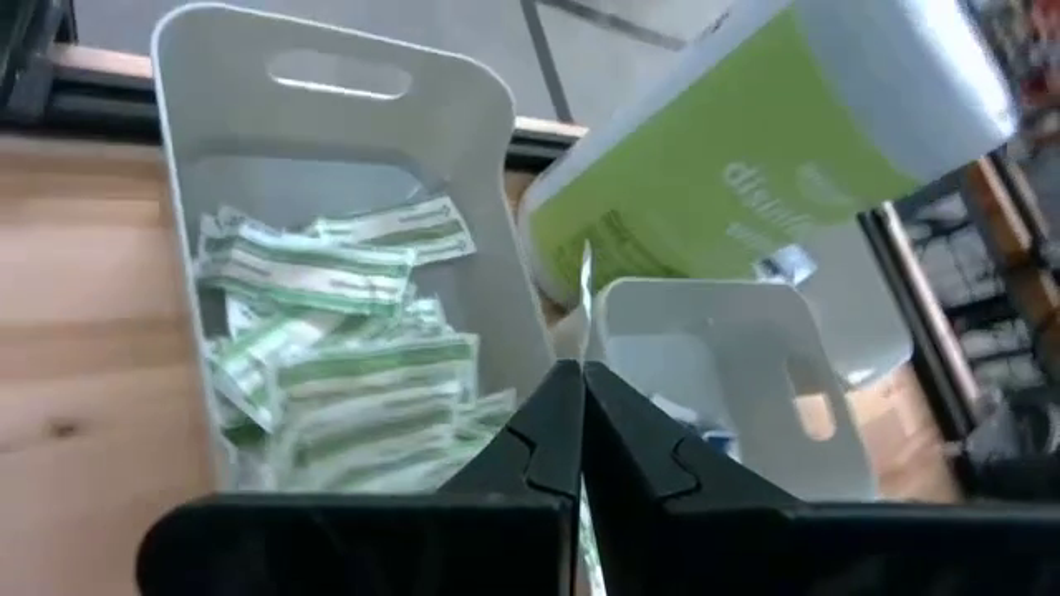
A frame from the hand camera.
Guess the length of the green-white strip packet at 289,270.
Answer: About 7.7 centimetres.
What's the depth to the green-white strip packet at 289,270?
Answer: Looks like 21.6 centimetres.
